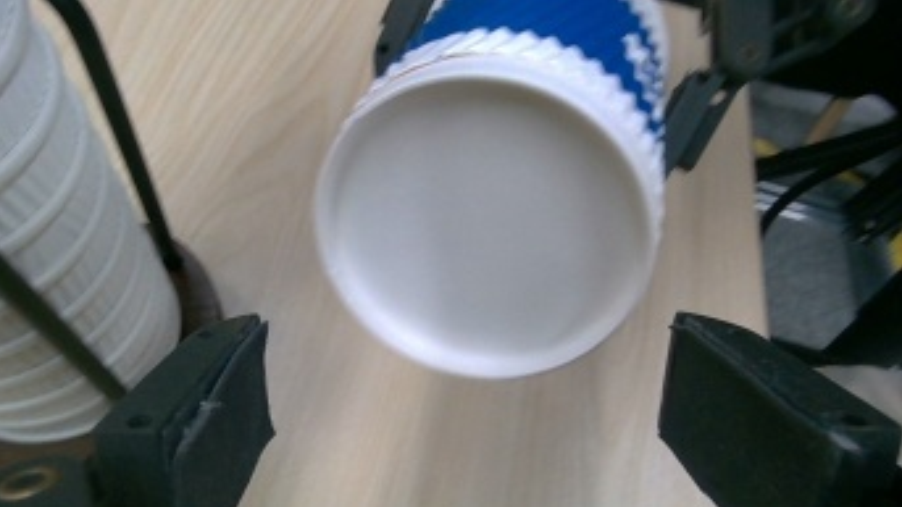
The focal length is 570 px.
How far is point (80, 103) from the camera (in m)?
0.137
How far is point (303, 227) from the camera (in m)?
0.259
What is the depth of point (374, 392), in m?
0.224
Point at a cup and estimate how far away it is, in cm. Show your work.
Location: (490, 195)
Endpoints: (319, 187), (661, 187)
Apparent size = 661 - 319 = 342 px
Real size ≈ 5.4 cm
Distance = focal length * real size / apparent size = 570 * 5.4 / 342 = 9.0 cm
